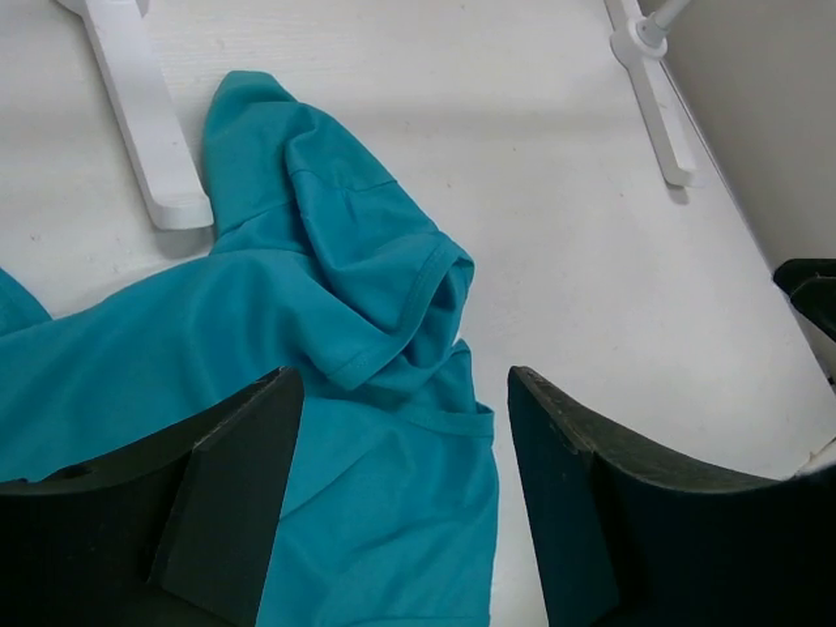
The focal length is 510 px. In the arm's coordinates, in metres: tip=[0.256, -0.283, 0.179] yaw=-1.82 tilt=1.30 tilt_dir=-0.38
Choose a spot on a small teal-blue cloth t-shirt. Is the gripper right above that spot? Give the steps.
Small teal-blue cloth t-shirt: at (329, 280)
Spot straight below the gripper: (288, 449)
Offset right in the image ≈ 0.008 m
Offset up in the image ≈ 0.093 m
Image right, in the arm's axes = (cos(yaw), sin(yaw)) = (cos(-1.82), sin(-1.82)) = (-0.247, -0.969)
Image up, in the arm's axes = (-sin(yaw), cos(yaw)) = (0.969, -0.247)
Move = offset right × image right + offset up × image up = 0.008 × (-0.247, -0.969) + 0.093 × (0.969, -0.247) = (0.088, -0.031) m
Target = tip + move = (0.256, -0.283) + (0.088, -0.031) = (0.344, -0.314) m
Distance to move = √(0.088² + (-0.031)²) = 0.093 m
Lined up (within 0.02 m)? 0.093 ≥ 0.02, so no
